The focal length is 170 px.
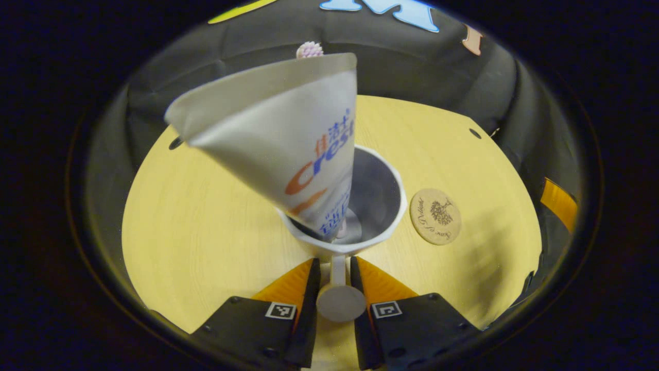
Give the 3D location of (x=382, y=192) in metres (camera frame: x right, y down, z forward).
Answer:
(0.041, 0.002, 0.128)

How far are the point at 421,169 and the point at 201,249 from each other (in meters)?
0.352

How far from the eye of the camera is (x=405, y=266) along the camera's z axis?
155 millimetres

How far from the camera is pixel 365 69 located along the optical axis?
0.376 metres

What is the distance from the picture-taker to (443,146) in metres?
0.292

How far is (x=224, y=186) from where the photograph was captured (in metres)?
0.203

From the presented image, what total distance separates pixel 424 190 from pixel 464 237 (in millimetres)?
106

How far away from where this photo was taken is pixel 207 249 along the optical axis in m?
0.151

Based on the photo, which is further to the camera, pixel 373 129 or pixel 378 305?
pixel 373 129

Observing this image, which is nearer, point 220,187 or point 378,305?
point 378,305

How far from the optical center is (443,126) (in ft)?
1.159

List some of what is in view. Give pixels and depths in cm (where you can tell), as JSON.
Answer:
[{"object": "round cork coaster", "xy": [435, 216], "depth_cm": 19.0}, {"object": "wooden desktop", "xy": [205, 232], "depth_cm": 16.3}, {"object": "toothpaste tube", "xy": [288, 133]}, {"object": "white cup", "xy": [379, 205], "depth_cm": 13.3}, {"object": "toothbrush", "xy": [309, 50]}]

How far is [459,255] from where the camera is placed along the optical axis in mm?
157

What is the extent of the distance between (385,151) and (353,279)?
230 mm

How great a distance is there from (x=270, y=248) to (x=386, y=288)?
0.426 ft

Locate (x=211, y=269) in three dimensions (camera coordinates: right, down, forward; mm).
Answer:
(-146, 109, 138)

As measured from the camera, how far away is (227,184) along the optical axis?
0.206m

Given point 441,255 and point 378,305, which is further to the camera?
point 441,255
